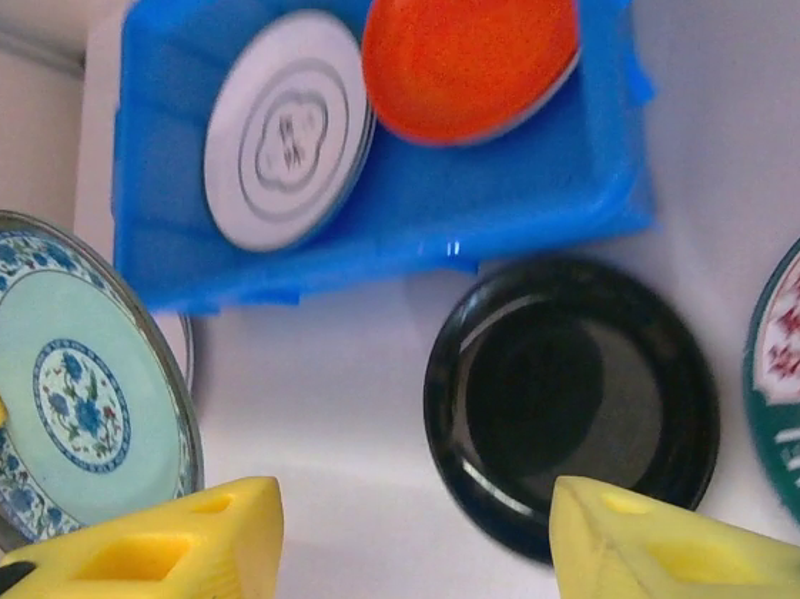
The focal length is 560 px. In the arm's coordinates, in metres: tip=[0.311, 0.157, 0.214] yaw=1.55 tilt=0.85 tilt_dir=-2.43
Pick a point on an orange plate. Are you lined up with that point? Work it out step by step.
Orange plate: at (467, 42)
Spot straight below the gripper: (677, 430)
Error right in the image ≈ -0.103 m
Error up in the image ≈ 0.218 m
Image right, in the arm's axes = (cos(yaw), sin(yaw)) = (cos(1.55), sin(1.55)) = (0.021, 1.000)
Image up, in the arm's axes = (-sin(yaw), cos(yaw)) = (-1.000, 0.021)
Move = error right · image right + error up · image up = -0.103 · (0.021, 1.000) + 0.218 · (-1.000, 0.021) = (-0.220, -0.098) m
Target = tip + move = (0.311, 0.157) + (-0.220, -0.098) = (0.091, 0.059) m
Length of the move = √((-0.220)² + (-0.098)²) = 0.241 m
Lined up (within 0.02 m)? 0.241 ≥ 0.02, so no
